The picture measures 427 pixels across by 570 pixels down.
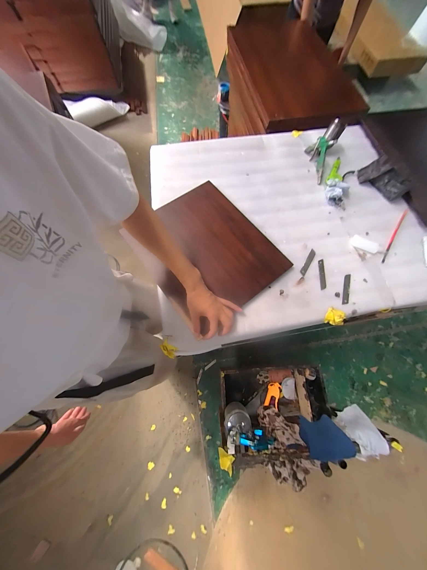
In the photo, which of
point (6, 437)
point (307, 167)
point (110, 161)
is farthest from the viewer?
point (307, 167)

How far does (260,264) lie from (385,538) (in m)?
1.72

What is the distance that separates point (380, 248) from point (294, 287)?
31.8 cm

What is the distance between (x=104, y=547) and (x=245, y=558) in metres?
0.83

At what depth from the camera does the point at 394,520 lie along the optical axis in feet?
3.40

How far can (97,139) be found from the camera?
306mm

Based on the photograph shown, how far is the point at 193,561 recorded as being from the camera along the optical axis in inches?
41.50

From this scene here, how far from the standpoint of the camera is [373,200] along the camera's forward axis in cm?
63.8

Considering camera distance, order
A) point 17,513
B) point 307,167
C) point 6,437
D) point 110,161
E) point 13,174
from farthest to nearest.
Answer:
point 17,513
point 307,167
point 6,437
point 110,161
point 13,174

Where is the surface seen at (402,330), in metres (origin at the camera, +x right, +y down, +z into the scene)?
(1.463, 0.349, 1.400)

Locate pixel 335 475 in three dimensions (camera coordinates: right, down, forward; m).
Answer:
(0.810, 1.259, 1.198)

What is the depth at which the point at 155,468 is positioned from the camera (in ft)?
3.85

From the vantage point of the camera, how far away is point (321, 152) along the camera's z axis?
0.66 m

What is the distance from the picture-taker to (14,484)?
1.16m

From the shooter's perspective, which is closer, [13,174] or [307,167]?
[13,174]

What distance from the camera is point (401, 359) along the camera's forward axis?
1.33 m

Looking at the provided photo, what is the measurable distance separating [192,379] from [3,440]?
3.427 feet

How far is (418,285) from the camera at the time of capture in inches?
20.69

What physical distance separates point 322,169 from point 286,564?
2.05 m

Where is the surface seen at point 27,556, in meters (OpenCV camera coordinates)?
(-1.040, 1.515, 1.009)

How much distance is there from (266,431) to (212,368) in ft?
2.43

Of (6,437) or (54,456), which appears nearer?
(6,437)

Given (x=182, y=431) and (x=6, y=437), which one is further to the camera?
(x=182, y=431)
